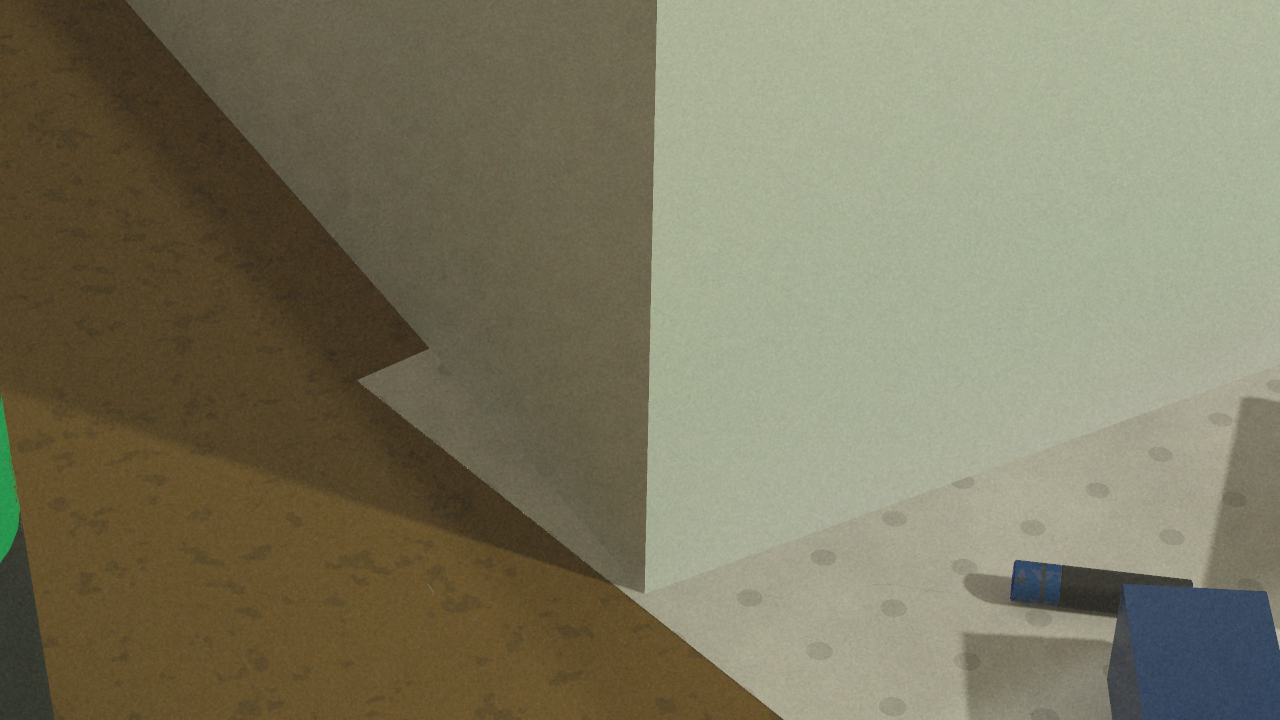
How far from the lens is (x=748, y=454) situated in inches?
24.05

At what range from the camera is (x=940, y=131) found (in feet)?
1.93

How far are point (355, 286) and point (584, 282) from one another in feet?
0.50

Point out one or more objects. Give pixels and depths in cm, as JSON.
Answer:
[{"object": "battery", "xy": [1077, 585], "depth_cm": 60.9}]

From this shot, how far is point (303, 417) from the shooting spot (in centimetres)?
67.7

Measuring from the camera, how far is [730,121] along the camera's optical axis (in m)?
0.55

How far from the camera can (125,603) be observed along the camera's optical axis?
612mm

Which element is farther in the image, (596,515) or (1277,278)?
(1277,278)

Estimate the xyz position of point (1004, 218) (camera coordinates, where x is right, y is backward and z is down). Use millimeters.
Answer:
(91, -614, -35)

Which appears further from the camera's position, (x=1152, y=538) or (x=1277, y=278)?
(x=1277, y=278)

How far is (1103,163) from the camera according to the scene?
62.2 centimetres

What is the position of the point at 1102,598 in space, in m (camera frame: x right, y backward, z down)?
(0.114, -0.608, 0.059)

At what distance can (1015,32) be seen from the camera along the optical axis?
1.911 ft

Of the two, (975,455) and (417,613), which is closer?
(417,613)

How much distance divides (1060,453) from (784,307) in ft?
0.39

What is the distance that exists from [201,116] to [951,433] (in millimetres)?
300

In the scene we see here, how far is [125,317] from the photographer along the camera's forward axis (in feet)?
2.35

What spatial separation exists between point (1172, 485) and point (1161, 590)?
87 mm
